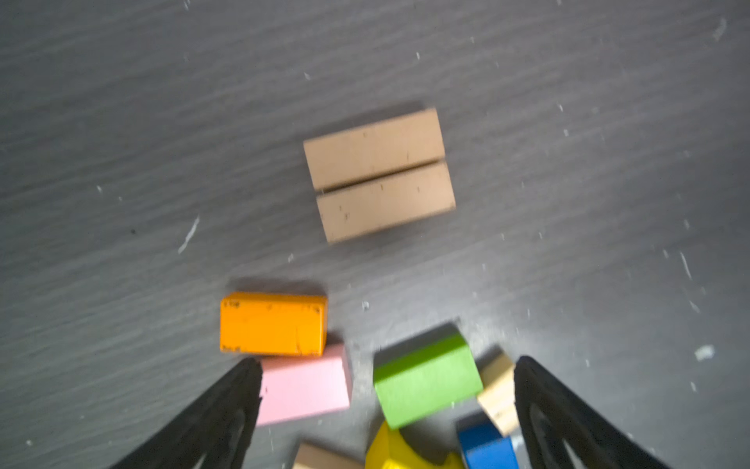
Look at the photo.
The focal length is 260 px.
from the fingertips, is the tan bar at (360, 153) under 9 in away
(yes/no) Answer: Yes
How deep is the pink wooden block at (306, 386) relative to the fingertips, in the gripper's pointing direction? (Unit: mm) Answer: Roughly 34 mm ahead of the tips.
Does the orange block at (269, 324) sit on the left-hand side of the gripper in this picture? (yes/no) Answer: Yes
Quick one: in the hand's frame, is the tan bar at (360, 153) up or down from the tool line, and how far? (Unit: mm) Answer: For the arm to point straight at the tan bar at (360, 153), its up/down shift in the tool frame is 56 mm up.
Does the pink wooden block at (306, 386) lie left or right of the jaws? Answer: Left, I think.
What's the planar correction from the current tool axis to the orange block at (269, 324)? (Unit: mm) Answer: Move the gripper 63 mm left and 26 mm down.
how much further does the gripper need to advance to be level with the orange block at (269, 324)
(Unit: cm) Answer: 4.8 cm from the fingertips.
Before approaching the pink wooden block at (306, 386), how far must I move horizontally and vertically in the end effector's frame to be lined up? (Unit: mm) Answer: Move 43 mm left and 57 mm down.
